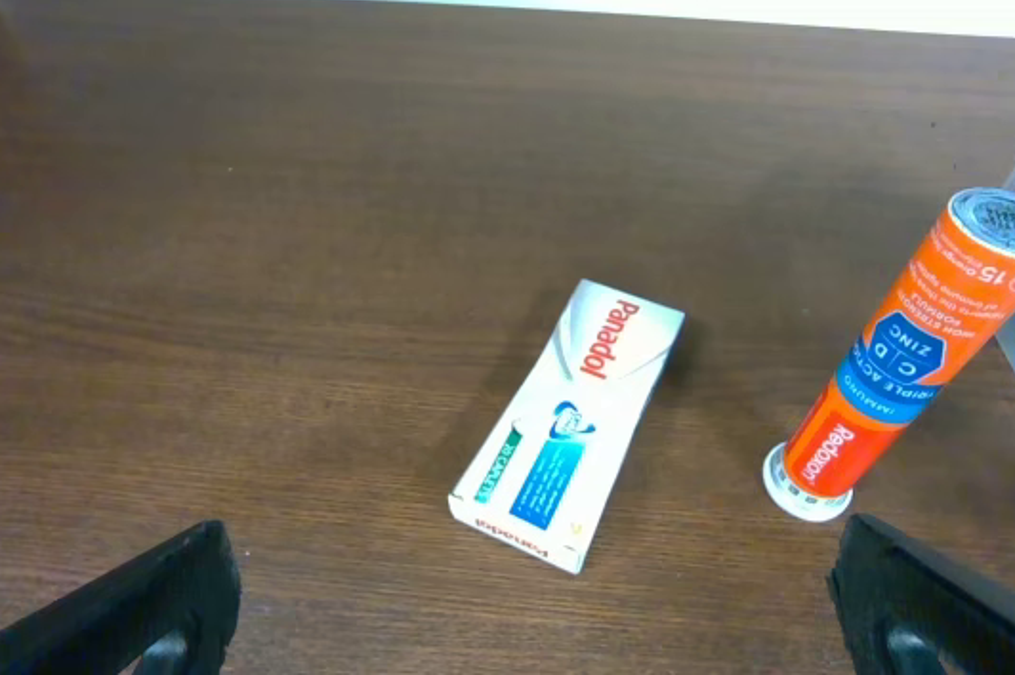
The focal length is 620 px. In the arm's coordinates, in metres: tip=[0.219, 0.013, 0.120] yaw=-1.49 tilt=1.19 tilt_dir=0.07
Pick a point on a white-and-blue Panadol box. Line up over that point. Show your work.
White-and-blue Panadol box: at (533, 487)
Going straight down, the gripper lands: below the picture
Gap right in the picture ≈ 0.001 m
Gap up in the picture ≈ 0.066 m
Picture right, in the arm's axes = (cos(yaw), sin(yaw)) = (cos(-1.49), sin(-1.49)) = (0.081, -0.997)
Picture up, in the arm's axes = (-sin(yaw), cos(yaw)) = (0.997, 0.081)
Move = gap right · picture right + gap up · picture up = 0.001 · (0.081, -0.997) + 0.066 · (0.997, 0.081) = (0.066, 0.004) m
Goal = tip + move = (0.219, 0.013) + (0.066, 0.004) = (0.285, 0.017) m
Length of the move = √(0.066² + 0.004²) = 0.066 m
Lined up already (within 0.02 m)? 0.066 ≥ 0.02, so no
